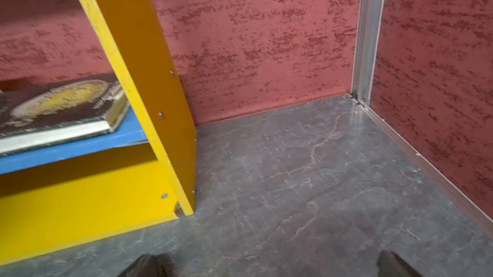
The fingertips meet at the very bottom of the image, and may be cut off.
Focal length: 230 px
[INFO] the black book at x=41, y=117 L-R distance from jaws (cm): left by 24.8
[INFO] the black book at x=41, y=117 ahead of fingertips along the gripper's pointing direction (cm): 17.4
